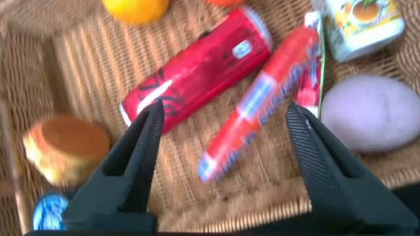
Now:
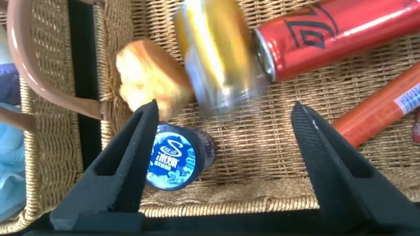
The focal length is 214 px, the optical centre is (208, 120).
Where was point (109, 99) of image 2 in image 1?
[22, 173]
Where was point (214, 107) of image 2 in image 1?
hidden
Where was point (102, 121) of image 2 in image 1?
[16, 195]
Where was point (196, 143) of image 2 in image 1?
hidden
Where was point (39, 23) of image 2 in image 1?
out of view
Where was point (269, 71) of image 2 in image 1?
hidden
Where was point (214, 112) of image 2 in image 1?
hidden
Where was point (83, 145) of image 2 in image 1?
hidden
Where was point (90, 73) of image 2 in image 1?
hidden
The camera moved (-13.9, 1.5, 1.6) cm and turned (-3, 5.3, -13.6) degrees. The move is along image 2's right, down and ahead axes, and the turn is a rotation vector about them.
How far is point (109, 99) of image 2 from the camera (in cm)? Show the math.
Match in image 1: (22, 173)
Lens distortion: small
With the camera's turn undone = (22, 173) rotated by (3, -5.3, 13.6) degrees = (-21, 114)
Shift in x = -21 - 109 = -130 px
Pixels from centre = -21 - 208 = -229 px
Depth = (focal length * move right - pixels from centre * move ahead) / shift = (214 * (-13.9) - (-229) * 1.6) / (-130) = (-2974.6 - (-366.4)) / (-130) = -2608.2 / (-130) = 20.1 cm
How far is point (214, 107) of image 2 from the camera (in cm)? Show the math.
Match in image 1: hidden, so can't triangulate
Depth by eye: about 18.9 cm
